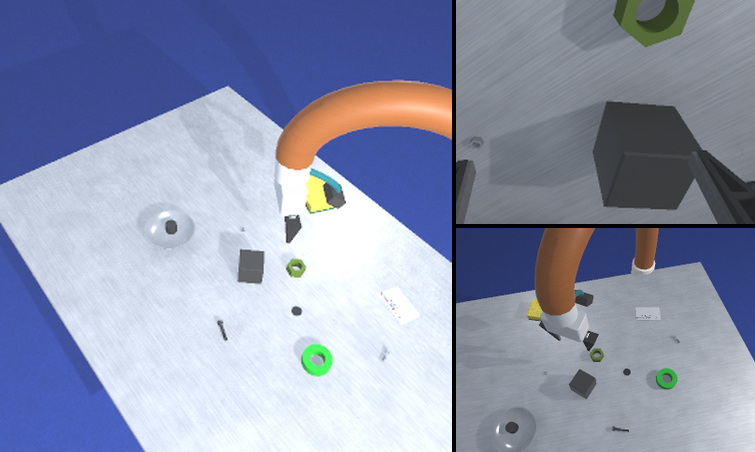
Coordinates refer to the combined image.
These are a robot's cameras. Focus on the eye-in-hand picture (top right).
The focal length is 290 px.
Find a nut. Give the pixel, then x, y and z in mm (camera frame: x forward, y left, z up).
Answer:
[666,17], at (184, -36, 59)

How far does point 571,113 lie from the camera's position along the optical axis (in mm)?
231

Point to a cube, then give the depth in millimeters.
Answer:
(643, 156), 191 millimeters

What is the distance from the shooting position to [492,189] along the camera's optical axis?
27.2 cm

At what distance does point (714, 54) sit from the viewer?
0.725 ft

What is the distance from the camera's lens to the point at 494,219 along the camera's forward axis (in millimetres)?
301

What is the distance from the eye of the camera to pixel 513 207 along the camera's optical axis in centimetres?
29.3

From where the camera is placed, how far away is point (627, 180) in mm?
204

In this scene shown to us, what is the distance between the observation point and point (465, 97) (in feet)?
0.67

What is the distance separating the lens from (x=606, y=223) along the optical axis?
1.100 feet
